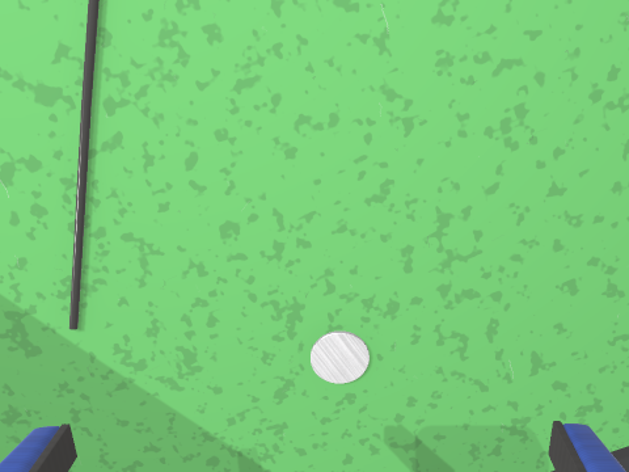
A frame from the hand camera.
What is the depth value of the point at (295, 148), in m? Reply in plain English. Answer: Looking through the camera, the point at (295, 148) is about 0.216 meters away.
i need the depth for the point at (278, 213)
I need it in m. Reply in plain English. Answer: The camera is separated from the point at (278, 213) by 0.225 meters.
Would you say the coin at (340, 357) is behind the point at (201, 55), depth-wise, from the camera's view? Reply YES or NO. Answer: YES
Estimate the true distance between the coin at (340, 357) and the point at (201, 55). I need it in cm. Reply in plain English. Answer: Straight-line distance, the coin at (340, 357) to the point at (201, 55): 13.3 centimeters.
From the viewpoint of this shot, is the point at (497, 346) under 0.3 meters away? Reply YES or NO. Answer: YES
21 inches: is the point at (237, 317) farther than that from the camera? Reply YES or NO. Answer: NO
